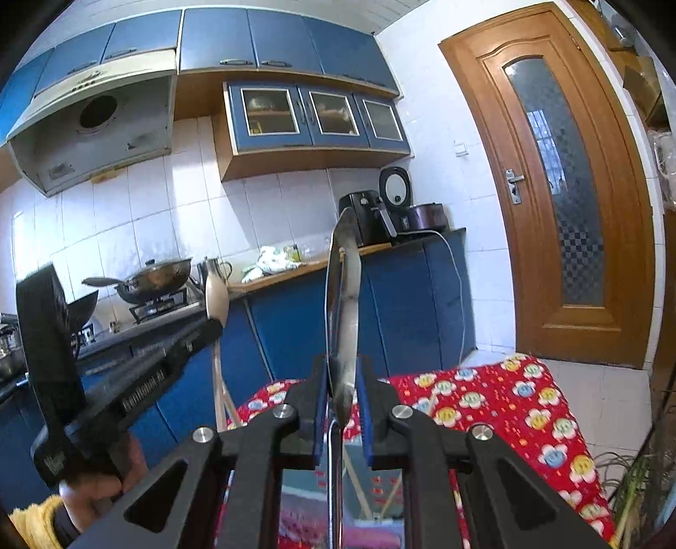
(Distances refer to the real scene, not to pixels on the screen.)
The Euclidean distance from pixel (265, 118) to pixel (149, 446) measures 1.33 m.
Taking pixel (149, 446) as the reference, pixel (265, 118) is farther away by 0.49 m.
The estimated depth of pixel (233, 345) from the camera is 0.71 m.
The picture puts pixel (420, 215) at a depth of 1.36 m.
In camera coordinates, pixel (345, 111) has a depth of 1.24 m.
